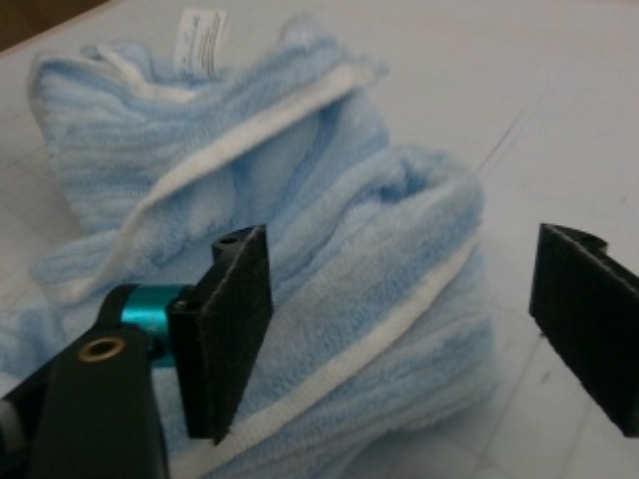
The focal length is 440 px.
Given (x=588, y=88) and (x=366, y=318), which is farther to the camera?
(x=588, y=88)

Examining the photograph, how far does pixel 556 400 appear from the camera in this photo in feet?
0.388

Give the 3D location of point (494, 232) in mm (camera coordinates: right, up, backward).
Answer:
(67, 3, -161)

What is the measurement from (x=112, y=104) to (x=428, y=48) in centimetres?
18.0

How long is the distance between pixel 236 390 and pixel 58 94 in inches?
7.62

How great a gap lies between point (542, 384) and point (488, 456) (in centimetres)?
2.7

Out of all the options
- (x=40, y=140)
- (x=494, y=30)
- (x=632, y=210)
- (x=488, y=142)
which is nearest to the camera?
(x=632, y=210)

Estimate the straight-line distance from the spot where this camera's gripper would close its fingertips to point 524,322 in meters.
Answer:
0.055

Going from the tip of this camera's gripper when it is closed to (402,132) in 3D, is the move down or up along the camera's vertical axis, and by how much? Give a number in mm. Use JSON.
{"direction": "up", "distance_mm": 60}

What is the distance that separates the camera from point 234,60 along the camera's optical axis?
0.310 meters

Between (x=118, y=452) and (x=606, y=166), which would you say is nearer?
(x=118, y=452)

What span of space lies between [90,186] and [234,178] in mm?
73

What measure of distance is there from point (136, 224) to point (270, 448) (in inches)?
3.88

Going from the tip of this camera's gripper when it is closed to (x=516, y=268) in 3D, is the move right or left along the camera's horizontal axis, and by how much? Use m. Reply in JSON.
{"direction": "right", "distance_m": 0.051}

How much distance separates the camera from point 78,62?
0.215 m

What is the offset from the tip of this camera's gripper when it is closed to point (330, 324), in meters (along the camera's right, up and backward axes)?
(-0.015, -0.016, -0.005)

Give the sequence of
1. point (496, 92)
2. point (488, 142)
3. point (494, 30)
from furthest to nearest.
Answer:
point (494, 30) → point (496, 92) → point (488, 142)

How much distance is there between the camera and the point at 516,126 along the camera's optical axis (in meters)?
0.197

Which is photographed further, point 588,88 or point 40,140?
point 40,140

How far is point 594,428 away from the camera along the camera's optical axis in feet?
0.365

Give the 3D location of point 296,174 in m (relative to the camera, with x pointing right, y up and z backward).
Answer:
(-0.008, 0.025, -0.165)

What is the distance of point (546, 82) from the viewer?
213mm

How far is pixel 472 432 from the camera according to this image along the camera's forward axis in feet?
0.390

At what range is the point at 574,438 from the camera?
0.111 m

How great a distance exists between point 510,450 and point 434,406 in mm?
29

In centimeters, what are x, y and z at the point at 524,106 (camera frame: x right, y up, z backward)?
(10.1, 6.5, -20.5)

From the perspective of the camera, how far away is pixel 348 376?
0.108m
